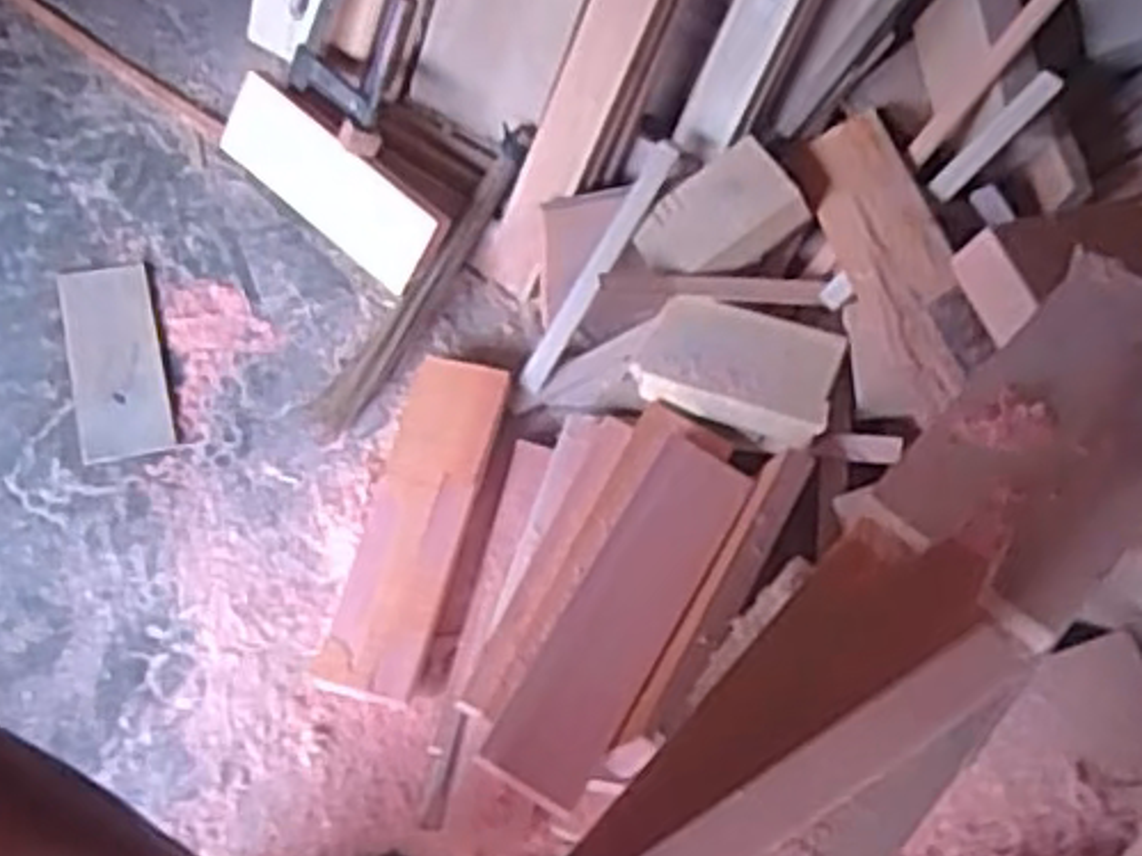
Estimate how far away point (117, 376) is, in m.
1.597
